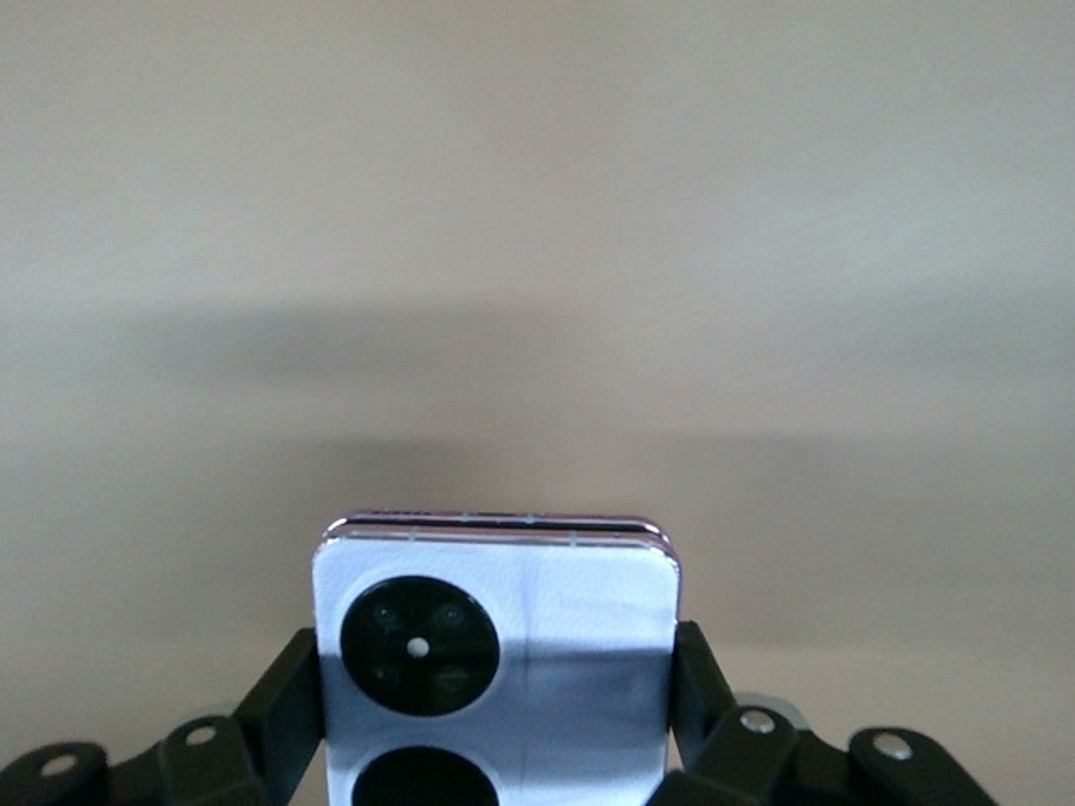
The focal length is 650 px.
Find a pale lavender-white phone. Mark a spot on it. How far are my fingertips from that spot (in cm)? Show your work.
Where the fingertips would meet: at (498, 642), depth ≈ 16.4 cm
Pale lavender-white phone: at (496, 655), depth ≈ 12.9 cm
Forward = object depth - fingertip depth = 12.9 - 16.4 = -3.5 cm
Right of the fingertips ≈ 0.2 cm
Down from the fingertips ≈ -1.0 cm
Straight-line distance = sqrt(forward^2 + right^2 + down^2) = sqrt((-3.5)^2 + 0.2^2 + (-1.0)^2) = 3.6 cm
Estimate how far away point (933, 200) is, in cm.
24.1
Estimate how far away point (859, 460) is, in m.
0.257
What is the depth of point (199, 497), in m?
0.278
